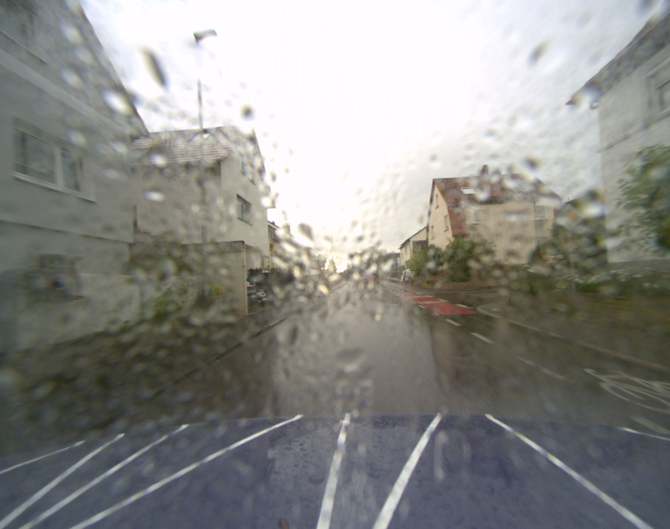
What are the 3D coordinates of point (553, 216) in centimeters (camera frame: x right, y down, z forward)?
(1847, -402, 2214)

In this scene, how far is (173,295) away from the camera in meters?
6.59

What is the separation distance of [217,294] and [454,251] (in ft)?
54.8

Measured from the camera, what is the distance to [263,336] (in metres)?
7.82

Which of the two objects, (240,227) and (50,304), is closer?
(50,304)

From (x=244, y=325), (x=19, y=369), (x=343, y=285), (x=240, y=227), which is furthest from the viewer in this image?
(x=343, y=285)

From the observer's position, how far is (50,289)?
397cm

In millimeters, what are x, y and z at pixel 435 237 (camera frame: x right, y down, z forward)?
(10970, -2897, 29090)

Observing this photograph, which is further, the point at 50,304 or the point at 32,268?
the point at 32,268

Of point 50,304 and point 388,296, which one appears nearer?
point 50,304

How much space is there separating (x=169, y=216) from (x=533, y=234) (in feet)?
85.8

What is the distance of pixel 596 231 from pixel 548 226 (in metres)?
15.7

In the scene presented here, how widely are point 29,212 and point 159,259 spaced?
98.1 inches

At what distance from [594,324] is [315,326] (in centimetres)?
777

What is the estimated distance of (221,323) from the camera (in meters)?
8.51

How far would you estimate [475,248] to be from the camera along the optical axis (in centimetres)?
1923

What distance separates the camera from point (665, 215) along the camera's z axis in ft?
16.5

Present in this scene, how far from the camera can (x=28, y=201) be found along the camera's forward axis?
5876mm

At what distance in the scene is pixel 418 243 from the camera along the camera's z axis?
46.4m

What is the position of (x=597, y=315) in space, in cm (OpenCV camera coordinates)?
(662, 128, 644)

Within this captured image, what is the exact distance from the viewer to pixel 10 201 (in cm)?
559

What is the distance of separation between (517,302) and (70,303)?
12.2 meters

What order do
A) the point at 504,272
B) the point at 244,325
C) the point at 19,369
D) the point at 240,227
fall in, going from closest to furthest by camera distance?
the point at 19,369, the point at 244,325, the point at 240,227, the point at 504,272
